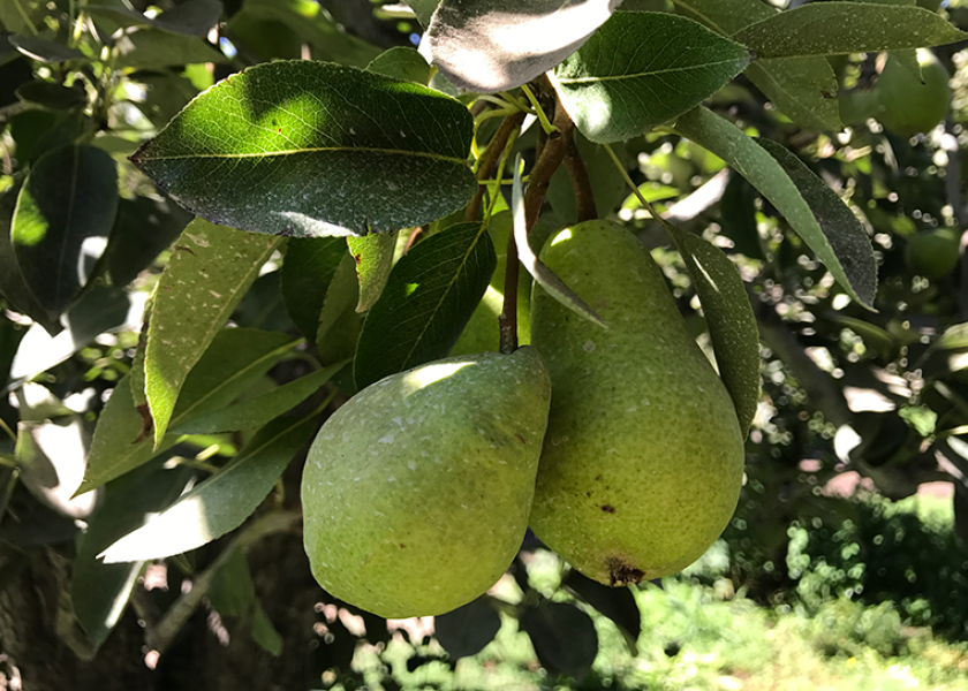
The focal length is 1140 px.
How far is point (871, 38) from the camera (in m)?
0.307
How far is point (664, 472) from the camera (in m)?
0.305
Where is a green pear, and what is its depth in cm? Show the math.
Position in the image: (627, 417)
Endpoints: (596, 220), (651, 576)
Size in the image = √((651 - 596)² + (576 - 220)²) = 360 px
Real size ≈ 10.0 cm
Depth = focal length · real size / size in the image = 1140 · 10.0 / 360 = 31.7 cm
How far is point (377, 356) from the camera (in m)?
0.351
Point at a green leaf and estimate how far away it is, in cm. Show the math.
Position in the image: (315, 153)
Endpoints: (135, 153), (467, 153)
Size in the image = 467 - 135 = 332 px
Real size ≈ 8.7 cm
Depth = focal length · real size / size in the image = 1140 · 8.7 / 332 = 29.9 cm
